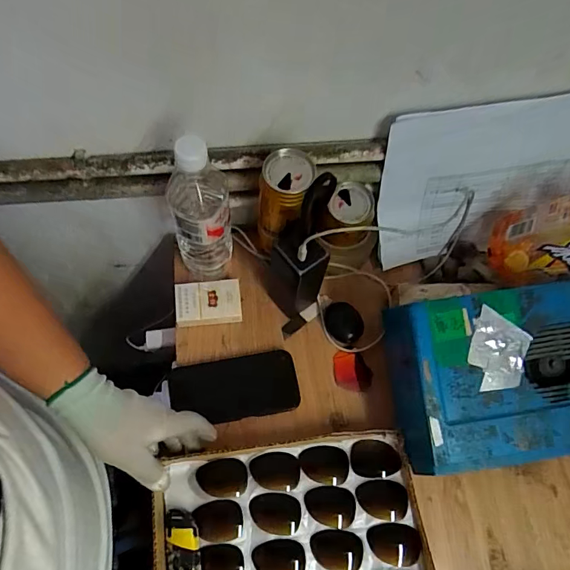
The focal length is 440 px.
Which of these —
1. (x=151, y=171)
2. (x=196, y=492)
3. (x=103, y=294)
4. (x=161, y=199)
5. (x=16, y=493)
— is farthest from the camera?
(x=103, y=294)

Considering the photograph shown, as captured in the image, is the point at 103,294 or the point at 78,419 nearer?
the point at 78,419

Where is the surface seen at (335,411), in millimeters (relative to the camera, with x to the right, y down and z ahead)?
(67, 171, 564)

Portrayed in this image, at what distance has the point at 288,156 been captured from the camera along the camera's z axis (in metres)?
0.53

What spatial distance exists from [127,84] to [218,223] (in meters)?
0.16

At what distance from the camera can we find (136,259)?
28.81 inches

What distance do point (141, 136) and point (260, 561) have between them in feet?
1.68

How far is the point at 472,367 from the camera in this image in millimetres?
481

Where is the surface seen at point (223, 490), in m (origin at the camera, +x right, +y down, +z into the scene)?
(-0.073, 0.246, 0.484)

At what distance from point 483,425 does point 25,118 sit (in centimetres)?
59.4

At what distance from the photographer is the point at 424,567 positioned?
0.46m

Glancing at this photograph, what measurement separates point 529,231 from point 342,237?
0.738 feet

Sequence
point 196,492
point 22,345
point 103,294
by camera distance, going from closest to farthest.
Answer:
point 22,345 < point 196,492 < point 103,294

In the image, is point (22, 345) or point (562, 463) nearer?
point (22, 345)

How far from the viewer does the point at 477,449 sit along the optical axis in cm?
45.9

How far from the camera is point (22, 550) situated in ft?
0.86

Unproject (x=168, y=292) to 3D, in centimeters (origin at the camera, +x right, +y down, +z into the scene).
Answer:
(-21.9, 1.9, 81.0)

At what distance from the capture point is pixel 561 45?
1.648 ft

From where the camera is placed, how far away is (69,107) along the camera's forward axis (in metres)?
0.48

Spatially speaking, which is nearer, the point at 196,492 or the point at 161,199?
the point at 196,492

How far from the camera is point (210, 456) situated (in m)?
0.48

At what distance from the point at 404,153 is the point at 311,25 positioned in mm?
205

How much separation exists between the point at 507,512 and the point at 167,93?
0.61 meters
